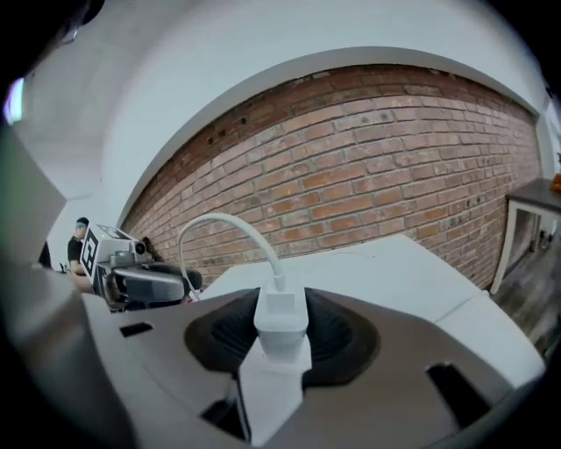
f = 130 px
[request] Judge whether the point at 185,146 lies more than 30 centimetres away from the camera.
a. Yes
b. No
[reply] a. Yes
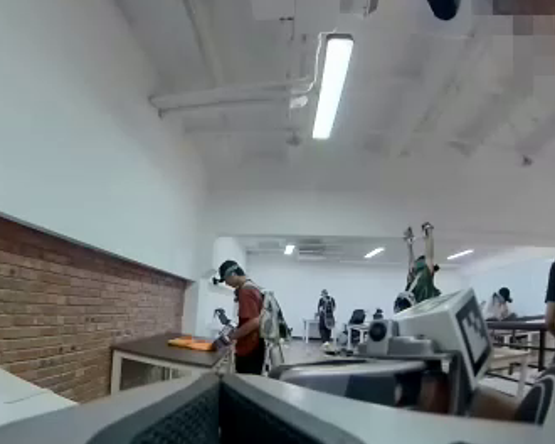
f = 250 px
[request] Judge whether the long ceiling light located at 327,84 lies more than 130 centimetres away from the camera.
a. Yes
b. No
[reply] a. Yes
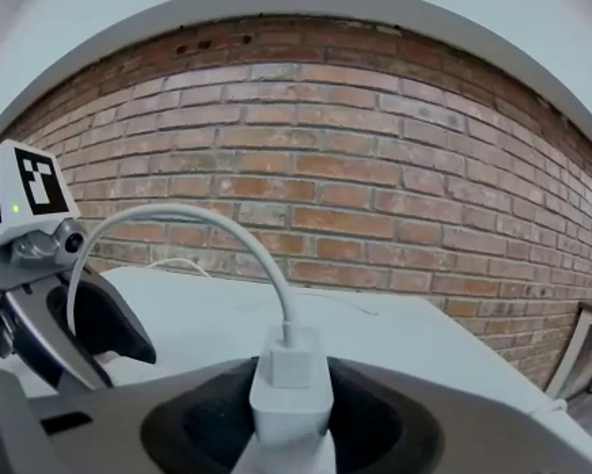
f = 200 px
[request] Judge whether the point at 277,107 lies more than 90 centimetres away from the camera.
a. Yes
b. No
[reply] b. No
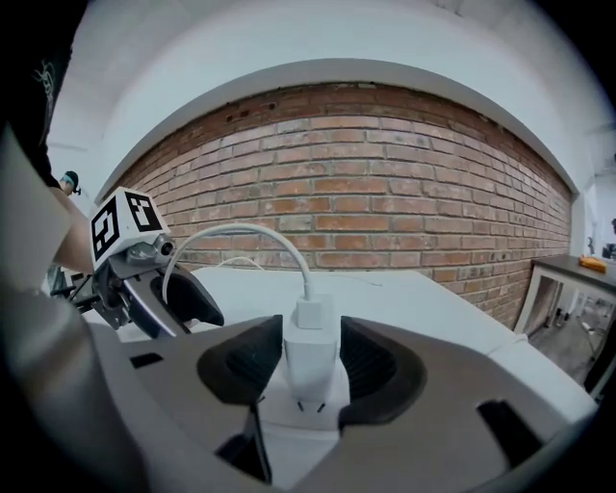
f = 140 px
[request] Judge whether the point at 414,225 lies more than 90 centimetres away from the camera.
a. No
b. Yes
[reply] a. No
